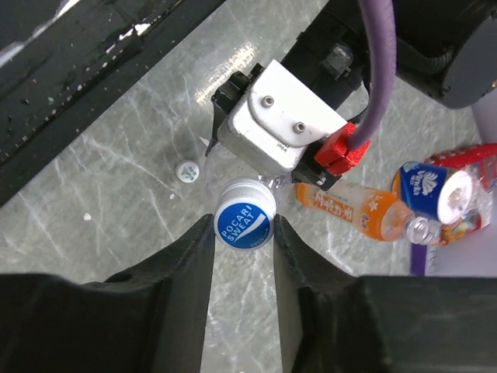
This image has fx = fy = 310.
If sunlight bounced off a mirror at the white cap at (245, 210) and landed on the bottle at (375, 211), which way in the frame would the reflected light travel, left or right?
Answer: Right
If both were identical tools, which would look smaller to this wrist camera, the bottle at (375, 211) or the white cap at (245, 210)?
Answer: The bottle
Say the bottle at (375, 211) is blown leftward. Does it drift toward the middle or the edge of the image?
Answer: The middle
